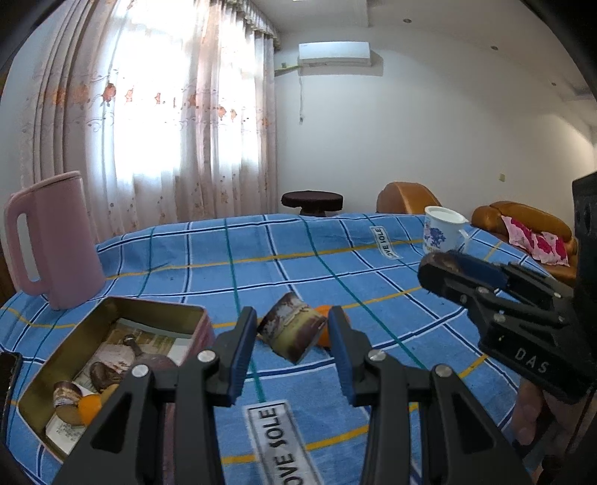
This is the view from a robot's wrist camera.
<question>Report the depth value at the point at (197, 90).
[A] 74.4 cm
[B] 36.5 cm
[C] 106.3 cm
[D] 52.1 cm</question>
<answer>C</answer>
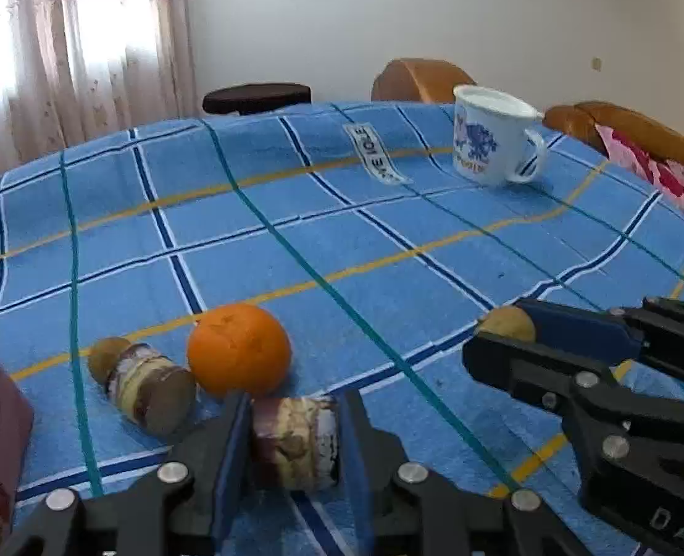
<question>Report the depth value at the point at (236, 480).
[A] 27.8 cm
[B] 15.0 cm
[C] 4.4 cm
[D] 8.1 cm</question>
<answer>D</answer>
